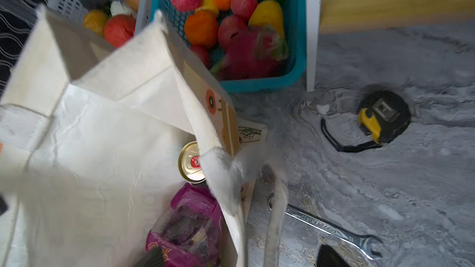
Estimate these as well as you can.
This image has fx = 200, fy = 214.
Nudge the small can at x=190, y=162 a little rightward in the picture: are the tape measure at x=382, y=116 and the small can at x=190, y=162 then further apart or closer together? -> Closer together
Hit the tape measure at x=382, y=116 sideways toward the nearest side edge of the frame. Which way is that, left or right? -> Right
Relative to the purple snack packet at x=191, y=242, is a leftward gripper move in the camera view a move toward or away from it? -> Toward
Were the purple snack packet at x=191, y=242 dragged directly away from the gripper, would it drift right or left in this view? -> Left
